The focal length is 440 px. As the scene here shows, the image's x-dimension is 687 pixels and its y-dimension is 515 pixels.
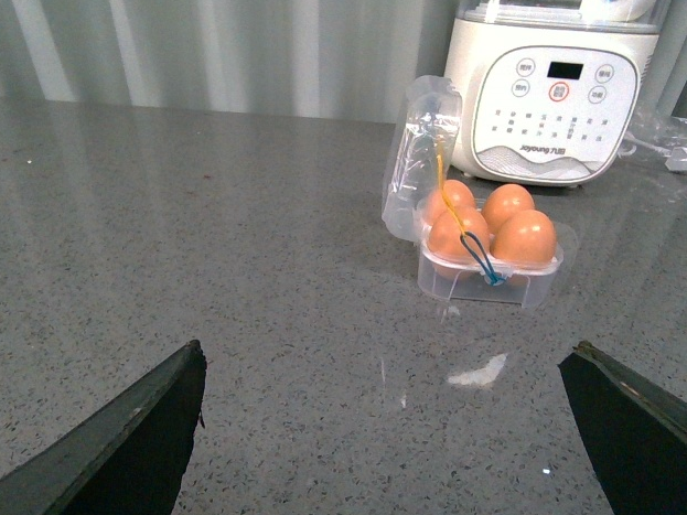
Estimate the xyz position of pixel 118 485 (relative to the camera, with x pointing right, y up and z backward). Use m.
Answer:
(-0.035, -0.035, -0.067)

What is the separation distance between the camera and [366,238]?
1.313 feet

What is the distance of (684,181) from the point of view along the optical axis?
57.9cm

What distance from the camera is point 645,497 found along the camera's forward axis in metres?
0.078

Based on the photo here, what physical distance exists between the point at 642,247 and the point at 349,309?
11.91 inches

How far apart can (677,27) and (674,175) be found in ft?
0.779

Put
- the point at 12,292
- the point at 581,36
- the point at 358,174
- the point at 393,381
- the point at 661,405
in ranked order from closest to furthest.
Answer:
the point at 661,405
the point at 393,381
the point at 12,292
the point at 581,36
the point at 358,174

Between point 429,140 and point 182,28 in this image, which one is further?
point 182,28

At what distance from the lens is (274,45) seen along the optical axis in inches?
27.93

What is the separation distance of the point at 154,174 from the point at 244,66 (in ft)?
1.020

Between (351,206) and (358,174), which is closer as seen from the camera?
(351,206)

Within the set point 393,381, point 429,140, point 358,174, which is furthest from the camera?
point 358,174

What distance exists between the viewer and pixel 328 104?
752mm

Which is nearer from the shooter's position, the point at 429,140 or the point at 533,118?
the point at 429,140

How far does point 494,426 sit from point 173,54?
2.435ft

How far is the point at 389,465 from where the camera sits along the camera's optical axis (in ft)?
0.687

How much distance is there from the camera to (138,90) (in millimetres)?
760

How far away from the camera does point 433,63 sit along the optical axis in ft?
2.290

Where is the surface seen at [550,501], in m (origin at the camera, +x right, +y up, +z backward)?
(0.095, -0.111, -0.197)

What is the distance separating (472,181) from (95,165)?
17.97 inches

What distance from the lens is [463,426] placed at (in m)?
0.230

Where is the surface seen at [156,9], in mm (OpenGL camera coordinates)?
(-293, 388, -688)

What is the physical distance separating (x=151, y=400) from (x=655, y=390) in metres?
0.092
